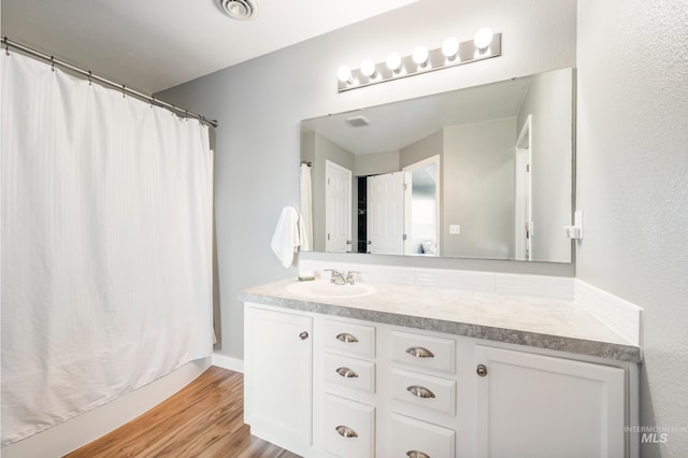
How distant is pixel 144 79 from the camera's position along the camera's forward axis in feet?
8.08

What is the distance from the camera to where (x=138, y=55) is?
6.97 ft

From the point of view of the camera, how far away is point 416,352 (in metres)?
1.06

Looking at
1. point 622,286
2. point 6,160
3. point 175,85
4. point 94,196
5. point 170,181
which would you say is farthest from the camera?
point 175,85

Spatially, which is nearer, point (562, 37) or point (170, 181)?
point (562, 37)

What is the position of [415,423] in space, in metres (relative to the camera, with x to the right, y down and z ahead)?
(0.28, 0.76, 1.08)

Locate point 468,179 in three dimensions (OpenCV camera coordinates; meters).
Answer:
(0.67, -0.27, 1.49)

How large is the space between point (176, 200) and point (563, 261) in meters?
2.41

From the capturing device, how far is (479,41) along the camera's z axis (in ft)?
4.69

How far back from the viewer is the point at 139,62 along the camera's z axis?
87.5 inches

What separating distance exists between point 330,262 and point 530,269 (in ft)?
3.78

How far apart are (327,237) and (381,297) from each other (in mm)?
675

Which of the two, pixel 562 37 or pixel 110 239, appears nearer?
pixel 562 37

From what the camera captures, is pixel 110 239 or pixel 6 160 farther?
pixel 110 239

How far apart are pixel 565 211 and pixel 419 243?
697 millimetres

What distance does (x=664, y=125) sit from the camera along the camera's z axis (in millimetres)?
660

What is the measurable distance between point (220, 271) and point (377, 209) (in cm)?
151

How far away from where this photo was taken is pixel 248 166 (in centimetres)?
222

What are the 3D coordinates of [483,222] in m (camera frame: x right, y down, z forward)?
(0.74, -0.04, 1.46)

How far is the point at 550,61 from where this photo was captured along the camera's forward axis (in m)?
1.33

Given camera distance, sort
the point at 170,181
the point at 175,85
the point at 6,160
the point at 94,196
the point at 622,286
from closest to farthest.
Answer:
the point at 622,286 < the point at 6,160 < the point at 94,196 < the point at 170,181 < the point at 175,85

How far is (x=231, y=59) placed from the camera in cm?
219

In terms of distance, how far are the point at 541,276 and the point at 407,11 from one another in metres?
1.66
